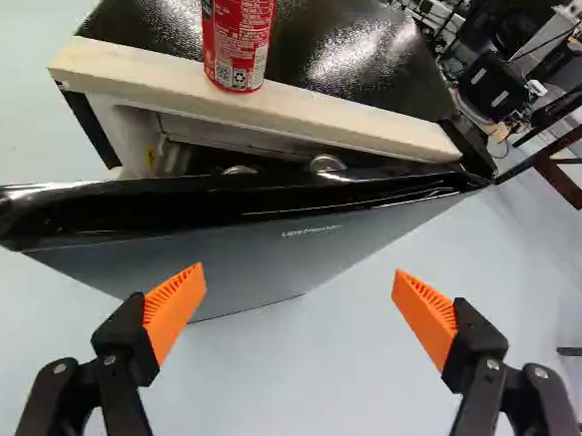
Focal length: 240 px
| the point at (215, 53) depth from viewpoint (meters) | 0.206 |
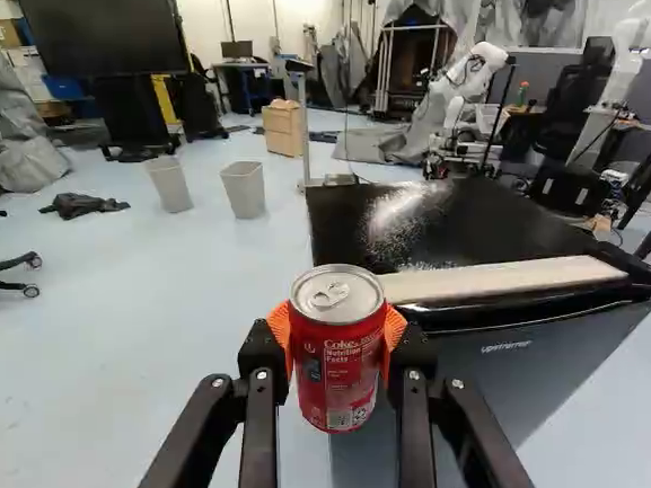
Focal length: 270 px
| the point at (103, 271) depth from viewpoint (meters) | 1.766 |
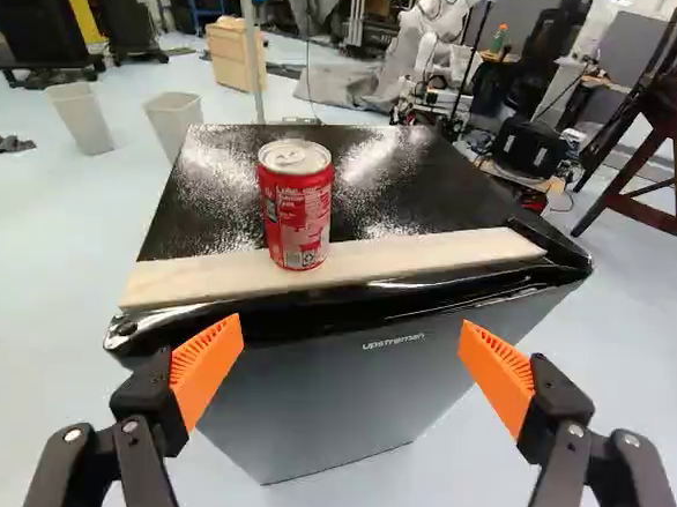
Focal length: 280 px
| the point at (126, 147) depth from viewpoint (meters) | 2.182 |
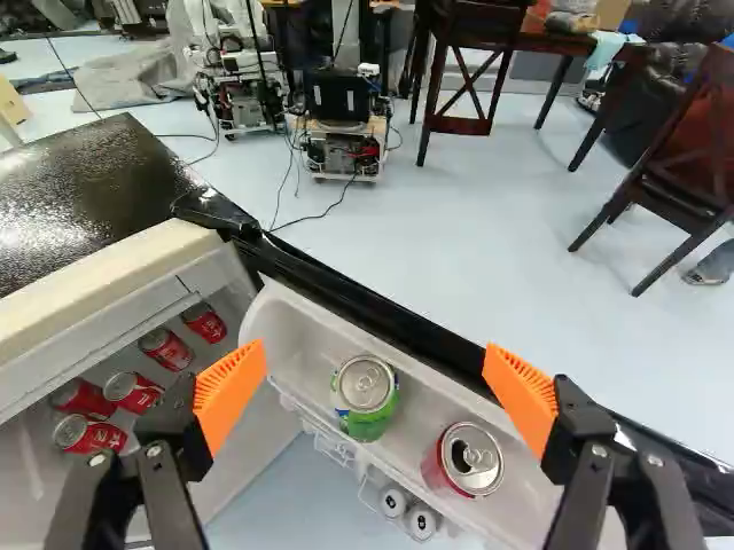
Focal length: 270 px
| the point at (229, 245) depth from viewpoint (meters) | 0.299 |
